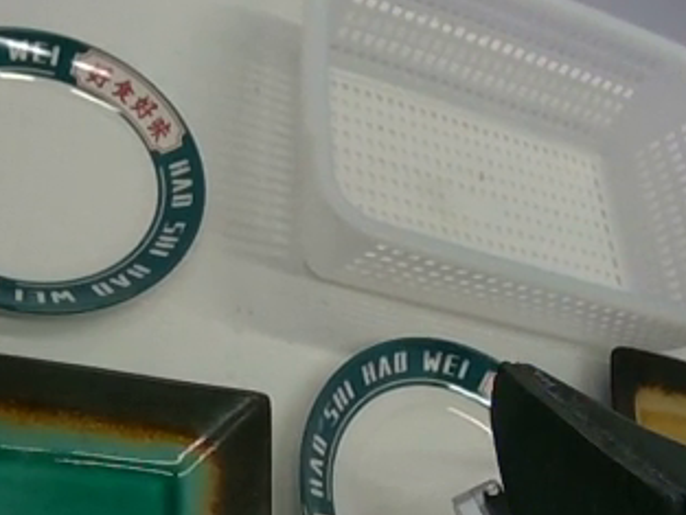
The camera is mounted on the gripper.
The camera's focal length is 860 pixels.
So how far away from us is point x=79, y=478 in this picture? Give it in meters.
It's 0.400 meters away.
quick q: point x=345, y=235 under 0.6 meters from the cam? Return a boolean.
true
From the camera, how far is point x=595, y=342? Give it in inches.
Looks like 23.7 inches.
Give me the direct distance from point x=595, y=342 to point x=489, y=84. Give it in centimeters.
I get 21.7 centimeters.
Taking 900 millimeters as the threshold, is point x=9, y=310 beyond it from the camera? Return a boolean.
false
